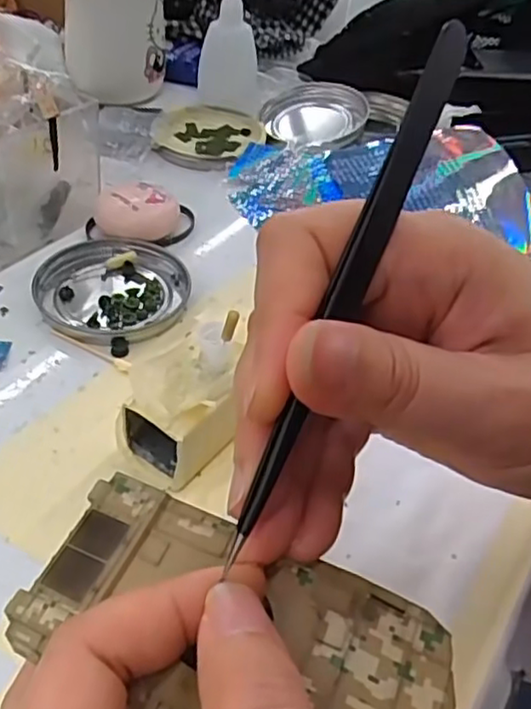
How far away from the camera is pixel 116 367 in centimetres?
30.8

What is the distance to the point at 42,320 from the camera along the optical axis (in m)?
0.32

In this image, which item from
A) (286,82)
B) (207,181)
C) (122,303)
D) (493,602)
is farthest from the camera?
(286,82)

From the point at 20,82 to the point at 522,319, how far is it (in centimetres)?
33.2

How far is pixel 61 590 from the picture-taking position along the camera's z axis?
15.6 centimetres

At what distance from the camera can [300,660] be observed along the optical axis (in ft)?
0.49

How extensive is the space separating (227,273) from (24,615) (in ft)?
0.84

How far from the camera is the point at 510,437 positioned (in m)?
0.15

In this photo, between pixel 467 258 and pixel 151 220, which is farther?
pixel 151 220

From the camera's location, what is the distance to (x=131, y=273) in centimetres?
36.0

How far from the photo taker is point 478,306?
0.530 ft

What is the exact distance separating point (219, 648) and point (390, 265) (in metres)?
0.09

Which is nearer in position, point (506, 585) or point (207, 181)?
point (506, 585)

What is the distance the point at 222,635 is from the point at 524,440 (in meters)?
0.08

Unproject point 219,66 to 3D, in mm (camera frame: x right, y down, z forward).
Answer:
(-37, -222, 520)

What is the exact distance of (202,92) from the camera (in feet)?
1.77

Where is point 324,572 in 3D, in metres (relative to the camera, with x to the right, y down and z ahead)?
(0.014, 0.053, 0.165)

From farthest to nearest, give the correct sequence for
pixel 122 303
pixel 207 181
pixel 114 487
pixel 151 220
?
pixel 207 181
pixel 151 220
pixel 122 303
pixel 114 487

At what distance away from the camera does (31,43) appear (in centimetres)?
45.3

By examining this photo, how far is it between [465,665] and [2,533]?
168mm

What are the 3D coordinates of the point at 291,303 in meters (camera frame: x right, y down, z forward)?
(0.005, -0.011, 0.147)

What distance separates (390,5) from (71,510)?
532mm

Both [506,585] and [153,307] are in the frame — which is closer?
[506,585]
